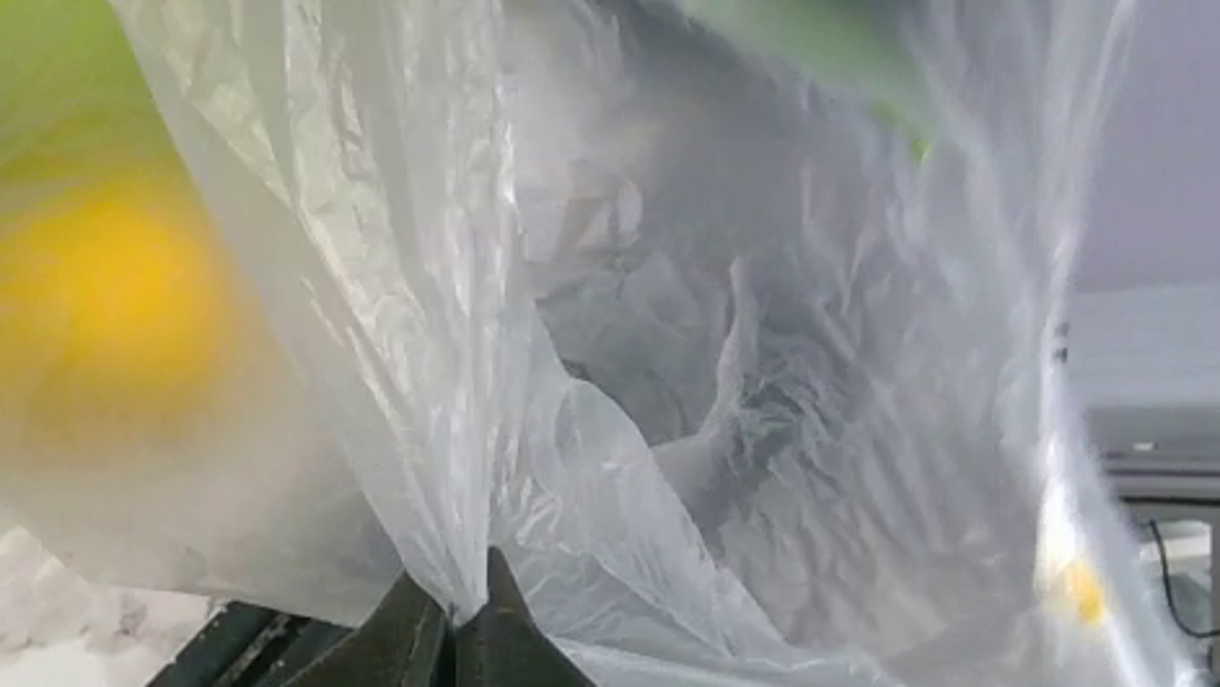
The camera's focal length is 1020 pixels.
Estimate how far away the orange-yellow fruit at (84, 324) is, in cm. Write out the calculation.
Actual span: about 6.0 cm
Endpoints: (44, 201), (125, 448)
Span in the image = sqrt((125 - 44)^2 + (448 - 201)^2) = 260 px
Distance from the camera = focal length * actual span / span in the image = 1020 * 6.0 / 260 = 23.5 cm
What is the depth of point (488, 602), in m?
0.119
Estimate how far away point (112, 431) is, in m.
0.243
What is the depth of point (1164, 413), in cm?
67.1
